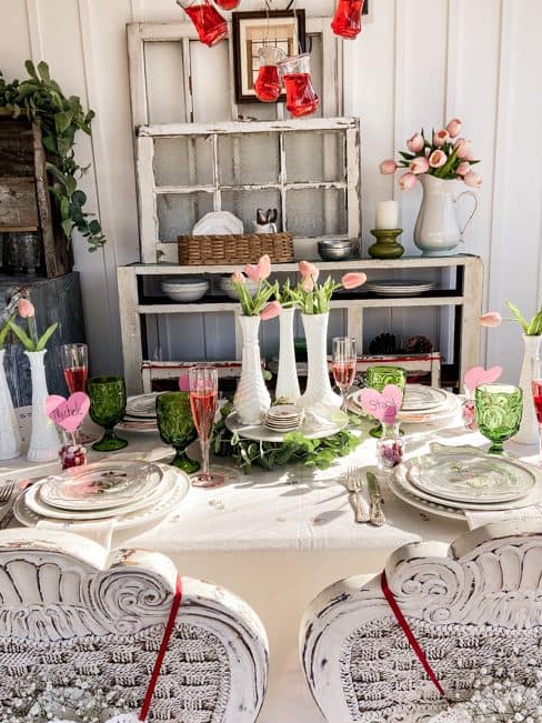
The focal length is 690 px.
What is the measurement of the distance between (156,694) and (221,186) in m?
2.23

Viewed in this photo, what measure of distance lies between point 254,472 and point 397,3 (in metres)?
2.10

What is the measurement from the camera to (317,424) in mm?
1486

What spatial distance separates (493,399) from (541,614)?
26.5 inches

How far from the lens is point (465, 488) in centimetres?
121

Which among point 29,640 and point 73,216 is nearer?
point 29,640

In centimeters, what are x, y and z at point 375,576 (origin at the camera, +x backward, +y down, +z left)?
(-72, 23, -11)

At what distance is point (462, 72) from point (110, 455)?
2107 millimetres

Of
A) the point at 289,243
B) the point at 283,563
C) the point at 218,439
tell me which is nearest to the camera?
the point at 283,563

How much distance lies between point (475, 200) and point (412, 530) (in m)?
1.95

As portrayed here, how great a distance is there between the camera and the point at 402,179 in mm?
2530

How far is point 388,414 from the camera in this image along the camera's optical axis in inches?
53.9

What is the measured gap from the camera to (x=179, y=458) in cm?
142

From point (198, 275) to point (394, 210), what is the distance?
820mm

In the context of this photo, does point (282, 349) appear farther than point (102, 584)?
Yes

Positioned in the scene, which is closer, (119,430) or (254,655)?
(254,655)

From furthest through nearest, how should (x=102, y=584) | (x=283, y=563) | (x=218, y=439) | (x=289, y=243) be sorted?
(x=289, y=243) > (x=218, y=439) > (x=283, y=563) > (x=102, y=584)

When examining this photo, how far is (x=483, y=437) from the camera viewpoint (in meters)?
1.51

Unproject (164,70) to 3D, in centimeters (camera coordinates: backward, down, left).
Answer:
(-270, -114, 41)

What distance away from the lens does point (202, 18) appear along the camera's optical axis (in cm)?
161

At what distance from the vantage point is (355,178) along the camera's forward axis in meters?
2.67

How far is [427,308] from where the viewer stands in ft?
9.44

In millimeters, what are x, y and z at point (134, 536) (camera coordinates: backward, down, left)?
(-1125, 288, 223)
